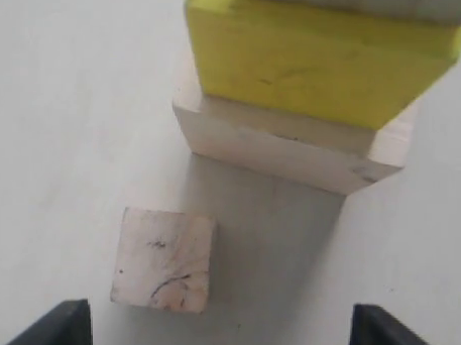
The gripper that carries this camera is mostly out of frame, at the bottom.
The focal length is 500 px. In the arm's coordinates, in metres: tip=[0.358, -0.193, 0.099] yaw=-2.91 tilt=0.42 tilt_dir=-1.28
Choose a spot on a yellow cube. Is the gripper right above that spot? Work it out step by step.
Yellow cube: pixel (306, 60)
Spot straight below the gripper: (230, 288)
Error right in the image ~ 0.019 m
Error up in the image ~ 0.066 m
Image right, in the arm's axes = (cos(yaw), sin(yaw)) = (cos(-2.91), sin(-2.91)) = (-0.973, -0.230)
Image up, in the arm's axes = (-sin(yaw), cos(yaw)) = (0.230, -0.973)
Move = error right * image right + error up * image up = 0.019 * (-0.973, -0.230) + 0.066 * (0.230, -0.973) = (-0.003, -0.069) m
Goal = tip + move = (0.358, -0.193) + (-0.003, -0.069) = (0.355, -0.262) m
Distance to move = sqrt((-0.003)**2 + (-0.069)**2) = 0.069 m
Lined up (within 0.02 m)? 0.069 >= 0.02, so no
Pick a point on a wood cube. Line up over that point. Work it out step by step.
Wood cube: pixel (335, 157)
Spot straight below the gripper: (230, 288)
Error right in the image ~ 0.037 m
Error up in the image ~ 0.052 m
Image right, in the arm's axes = (cos(yaw), sin(yaw)) = (cos(-2.91), sin(-2.91)) = (-0.973, -0.230)
Image up, in the arm's axes = (-sin(yaw), cos(yaw)) = (0.230, -0.973)
Move = error right * image right + error up * image up = 0.037 * (-0.973, -0.230) + 0.052 * (0.230, -0.973) = (-0.024, -0.059) m
Goal = tip + move = (0.358, -0.193) + (-0.024, -0.059) = (0.334, -0.252) m
Distance to move = sqrt((-0.024)**2 + (-0.059)**2) = 0.064 m
Lined up before the move (within 0.02 m)? 0.064 >= 0.02, so no
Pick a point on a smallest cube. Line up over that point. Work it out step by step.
Smallest cube: pixel (164, 246)
Spot straight below the gripper: (230, 288)
Error right in the image ~ -0.027 m
Error up in the image ~ 0.021 m
Image right, in the arm's axes = (cos(yaw), sin(yaw)) = (cos(-2.91), sin(-2.91)) = (-0.973, -0.230)
Image up, in the arm's axes = (-sin(yaw), cos(yaw)) = (0.230, -0.973)
Move = error right * image right + error up * image up = -0.027 * (-0.973, -0.230) + 0.021 * (0.230, -0.973) = (0.031, -0.014) m
Goal = tip + move = (0.358, -0.193) + (0.031, -0.014) = (0.389, -0.207) m
Distance to move = sqrt(0.031**2 + (-0.014)**2) = 0.034 m
Lined up before the move (within 0.02 m)? 0.034 >= 0.02, so no
